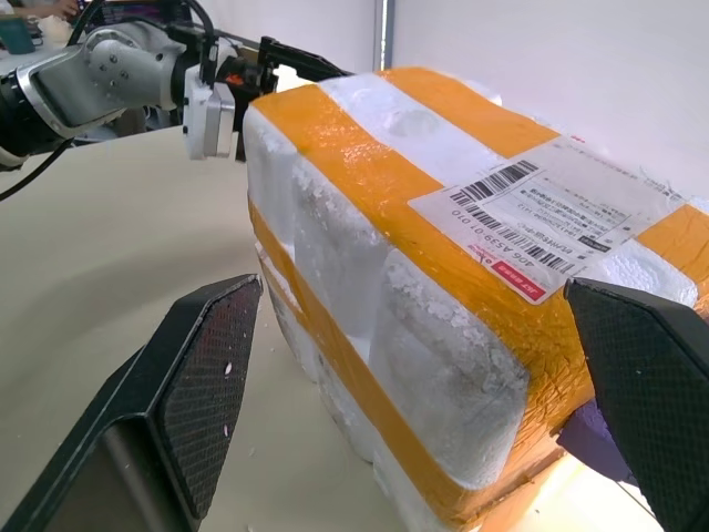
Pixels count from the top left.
I want to know how far the surface at 326,225 is from the camera.
=> Approximately 6.7 in
The surface at 653,486 is how far from the camera?
=> Approximately 2.8 in
How far back from the lens is the surface at 486,333?
=> Approximately 4.4 in
At what distance from the camera does the surface at 527,319 appear?
=> Approximately 4.4 in
